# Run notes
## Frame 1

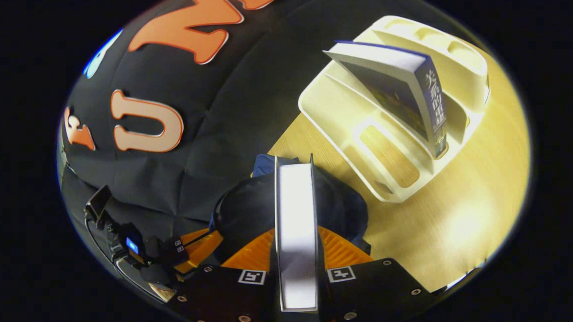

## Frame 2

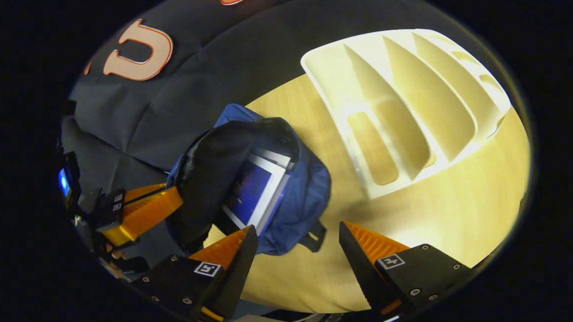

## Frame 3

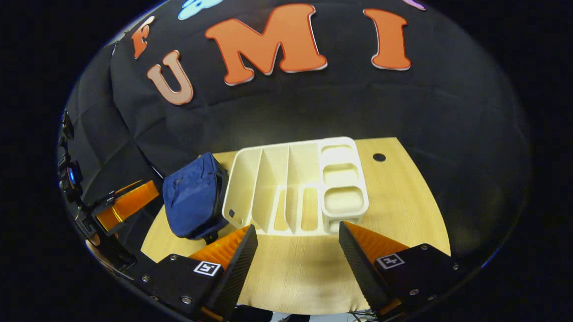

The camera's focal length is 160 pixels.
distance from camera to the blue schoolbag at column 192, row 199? 488 millimeters
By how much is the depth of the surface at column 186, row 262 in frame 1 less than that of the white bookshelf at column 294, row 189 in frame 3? 385 millimeters
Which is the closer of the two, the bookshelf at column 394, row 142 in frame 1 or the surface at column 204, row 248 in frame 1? the surface at column 204, row 248 in frame 1
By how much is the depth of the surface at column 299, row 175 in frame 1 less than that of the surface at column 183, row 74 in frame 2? 203 millimeters
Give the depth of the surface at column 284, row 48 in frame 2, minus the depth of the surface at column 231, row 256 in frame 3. 261 millimeters
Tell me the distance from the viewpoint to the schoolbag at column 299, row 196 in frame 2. 263 millimeters
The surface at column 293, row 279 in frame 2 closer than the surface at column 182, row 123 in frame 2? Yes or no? yes
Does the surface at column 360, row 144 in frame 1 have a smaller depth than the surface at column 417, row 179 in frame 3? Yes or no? yes
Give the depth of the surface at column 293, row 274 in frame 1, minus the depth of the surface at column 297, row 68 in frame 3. -332 millimeters
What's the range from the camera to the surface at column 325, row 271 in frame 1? 65 millimeters
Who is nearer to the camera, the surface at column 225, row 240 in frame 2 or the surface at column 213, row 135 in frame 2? the surface at column 225, row 240 in frame 2
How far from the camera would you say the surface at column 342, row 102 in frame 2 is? 294 millimeters
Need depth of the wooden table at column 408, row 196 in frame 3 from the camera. 382 millimeters
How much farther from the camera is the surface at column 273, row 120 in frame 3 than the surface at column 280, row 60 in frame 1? 272 millimeters
